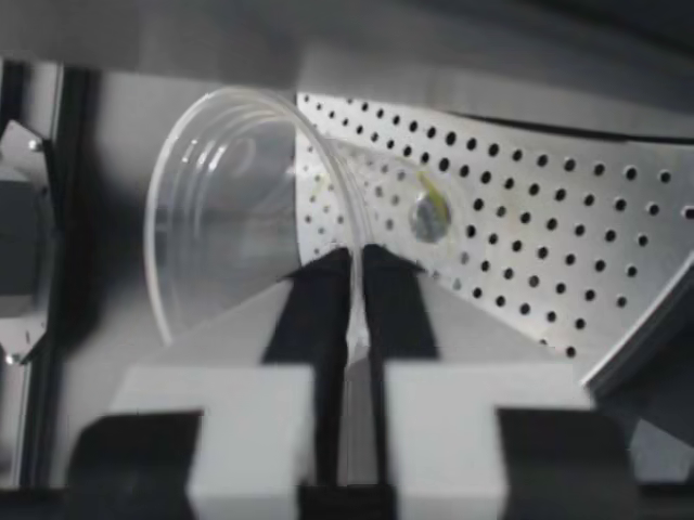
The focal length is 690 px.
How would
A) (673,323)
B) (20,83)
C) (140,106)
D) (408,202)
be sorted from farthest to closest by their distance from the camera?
1. (20,83)
2. (140,106)
3. (408,202)
4. (673,323)

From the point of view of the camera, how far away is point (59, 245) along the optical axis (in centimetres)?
53.9

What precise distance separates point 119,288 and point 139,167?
9.0cm

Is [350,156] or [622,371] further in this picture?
[350,156]

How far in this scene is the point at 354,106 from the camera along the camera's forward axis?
0.252 meters

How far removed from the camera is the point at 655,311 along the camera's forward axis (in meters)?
0.175

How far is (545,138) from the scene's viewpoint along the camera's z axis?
0.650 ft

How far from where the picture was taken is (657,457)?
0.671 ft

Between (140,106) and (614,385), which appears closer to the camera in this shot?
(614,385)

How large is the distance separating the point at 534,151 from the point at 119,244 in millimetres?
369

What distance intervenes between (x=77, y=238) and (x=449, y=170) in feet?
1.373

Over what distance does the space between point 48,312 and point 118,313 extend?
97 mm

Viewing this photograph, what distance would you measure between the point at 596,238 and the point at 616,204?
10 mm

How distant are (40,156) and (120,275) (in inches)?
5.50

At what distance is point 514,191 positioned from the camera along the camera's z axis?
20.6cm

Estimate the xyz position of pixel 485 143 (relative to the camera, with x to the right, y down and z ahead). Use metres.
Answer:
(0.044, -0.039, 0.213)

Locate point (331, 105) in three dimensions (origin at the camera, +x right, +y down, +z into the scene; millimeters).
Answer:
(-5, -62, 261)

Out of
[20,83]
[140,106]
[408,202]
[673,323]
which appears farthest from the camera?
[20,83]

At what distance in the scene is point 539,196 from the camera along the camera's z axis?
0.199 metres

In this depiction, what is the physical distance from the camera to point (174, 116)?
43.7 centimetres

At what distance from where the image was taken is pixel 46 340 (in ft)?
1.882

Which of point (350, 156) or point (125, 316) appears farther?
point (125, 316)

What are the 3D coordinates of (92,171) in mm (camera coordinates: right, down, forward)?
(-196, -77, 540)
